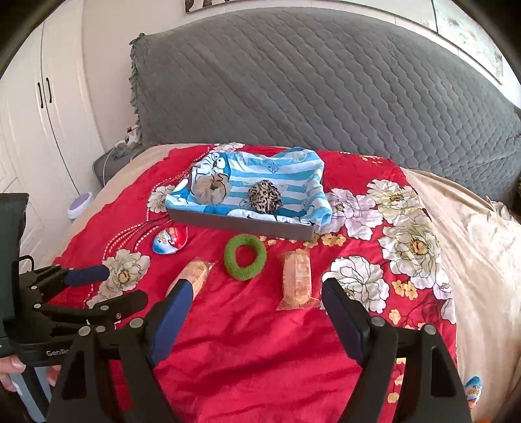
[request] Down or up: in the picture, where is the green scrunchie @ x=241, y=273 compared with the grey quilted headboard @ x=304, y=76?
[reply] down
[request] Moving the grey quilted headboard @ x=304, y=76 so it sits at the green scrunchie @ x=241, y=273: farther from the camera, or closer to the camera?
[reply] closer
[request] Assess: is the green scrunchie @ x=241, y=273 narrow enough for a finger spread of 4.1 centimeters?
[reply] no
